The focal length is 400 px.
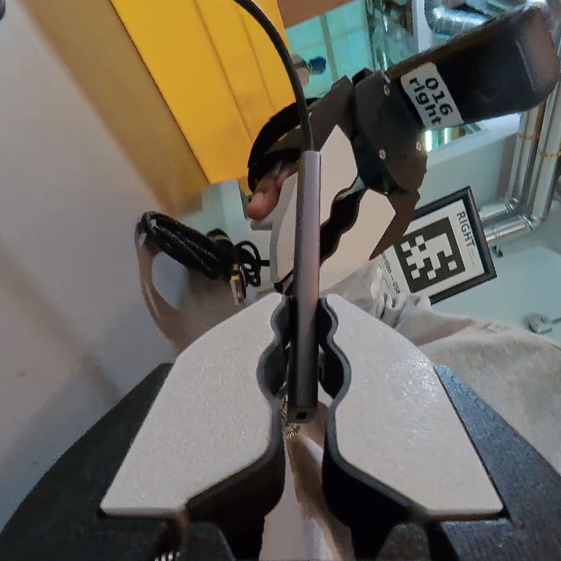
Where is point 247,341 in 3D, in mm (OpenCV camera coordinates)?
(-7, 16, 101)

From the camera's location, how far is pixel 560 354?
0.383 meters

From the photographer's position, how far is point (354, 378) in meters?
0.086

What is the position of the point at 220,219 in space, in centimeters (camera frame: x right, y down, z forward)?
(-5.1, -5.1, 37.4)

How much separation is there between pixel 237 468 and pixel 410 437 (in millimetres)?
33

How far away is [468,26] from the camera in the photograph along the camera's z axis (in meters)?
3.428

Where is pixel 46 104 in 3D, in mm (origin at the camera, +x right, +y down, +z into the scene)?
(-81, -60, 157)

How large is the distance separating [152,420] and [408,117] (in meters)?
0.248

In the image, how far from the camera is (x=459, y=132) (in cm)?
389.1

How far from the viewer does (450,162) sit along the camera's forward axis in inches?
126.64

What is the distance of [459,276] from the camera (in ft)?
3.278

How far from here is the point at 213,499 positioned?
63mm

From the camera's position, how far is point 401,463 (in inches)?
2.59

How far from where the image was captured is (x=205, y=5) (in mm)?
291
